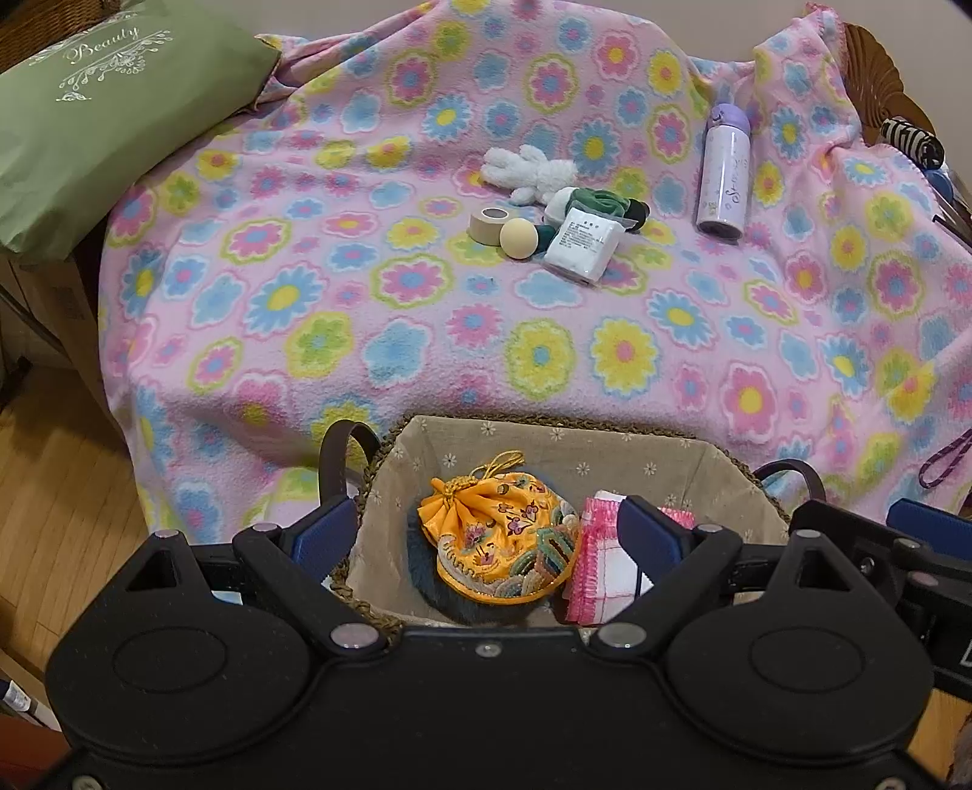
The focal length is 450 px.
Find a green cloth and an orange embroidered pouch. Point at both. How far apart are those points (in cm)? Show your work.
Green cloth: at (599, 201), depth ≈ 39.9 cm
Orange embroidered pouch: at (505, 538), depth ≈ 21.6 cm
Offset in the image plane ≈ 27.6 cm
Depth offset = 39.9 - 21.6 = 18.3 cm
Total distance = √(offset in the image plane² + depth offset²) = √(27.6² + 18.3²) = 33.1 cm
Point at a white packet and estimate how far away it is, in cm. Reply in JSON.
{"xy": [584, 243], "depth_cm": 36.7}
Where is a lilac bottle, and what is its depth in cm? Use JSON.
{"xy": [723, 171], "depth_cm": 46.0}
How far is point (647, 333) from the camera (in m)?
0.335
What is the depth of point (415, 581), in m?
0.236
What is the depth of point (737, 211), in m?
0.461
